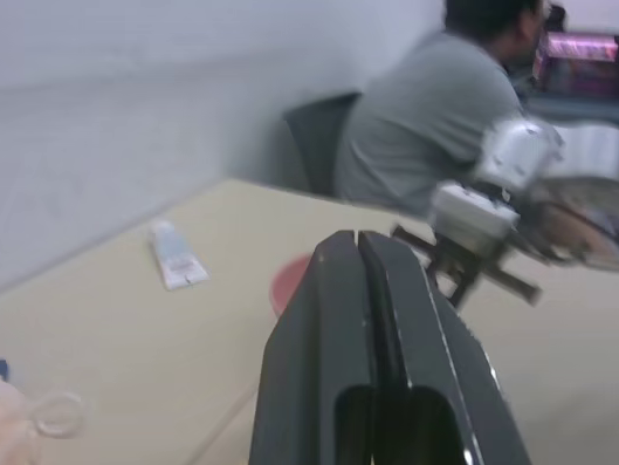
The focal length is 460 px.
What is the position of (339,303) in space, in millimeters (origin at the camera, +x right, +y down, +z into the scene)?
(4, 11, 69)

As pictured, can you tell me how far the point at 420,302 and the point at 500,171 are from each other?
1.034 feet

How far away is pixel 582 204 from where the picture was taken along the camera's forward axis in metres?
0.35

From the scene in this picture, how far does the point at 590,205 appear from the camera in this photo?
350mm

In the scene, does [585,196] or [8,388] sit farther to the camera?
[8,388]

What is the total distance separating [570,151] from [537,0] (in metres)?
0.77

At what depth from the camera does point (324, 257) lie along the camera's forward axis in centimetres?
8.0

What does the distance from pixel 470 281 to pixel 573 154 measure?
12.8 centimetres

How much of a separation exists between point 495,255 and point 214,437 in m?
0.30

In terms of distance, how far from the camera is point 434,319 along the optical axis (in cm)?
6.7

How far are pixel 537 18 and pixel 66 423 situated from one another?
3.599 feet

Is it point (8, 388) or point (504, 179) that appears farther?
point (8, 388)

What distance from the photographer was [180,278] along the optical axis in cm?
64.7

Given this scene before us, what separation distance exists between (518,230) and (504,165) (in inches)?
2.02

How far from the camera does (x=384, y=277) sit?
74 mm

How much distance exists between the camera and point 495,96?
3.059ft

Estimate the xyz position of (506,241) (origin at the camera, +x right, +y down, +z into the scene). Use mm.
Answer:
(149, 7, 344)

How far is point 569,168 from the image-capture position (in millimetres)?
344

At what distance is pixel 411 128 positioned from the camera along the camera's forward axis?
3.358ft

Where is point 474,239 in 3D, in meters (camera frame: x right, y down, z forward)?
(0.126, 0.005, 0.348)
